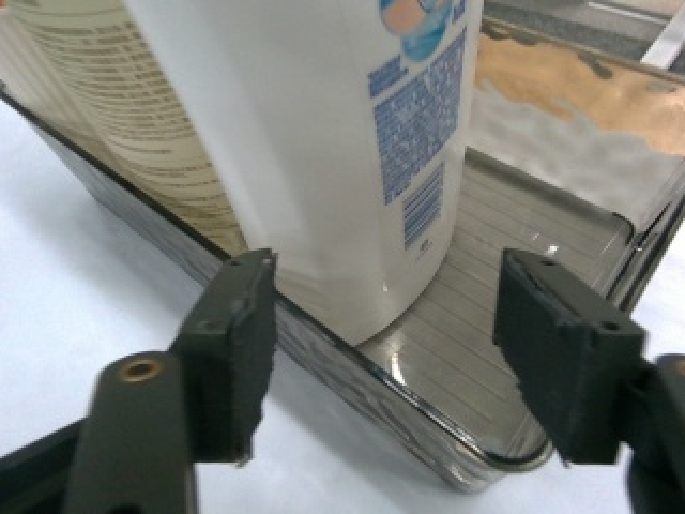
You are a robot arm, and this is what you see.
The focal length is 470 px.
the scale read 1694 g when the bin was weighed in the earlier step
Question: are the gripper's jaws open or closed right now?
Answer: they're open

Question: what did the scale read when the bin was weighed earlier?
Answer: 1694 g

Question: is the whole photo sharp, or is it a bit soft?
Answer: it's a bit soft, and the small print is hard to read.

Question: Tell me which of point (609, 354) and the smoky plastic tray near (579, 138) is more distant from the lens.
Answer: The smoky plastic tray near (579, 138).

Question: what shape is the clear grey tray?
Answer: it's rectangular with rounded corners.

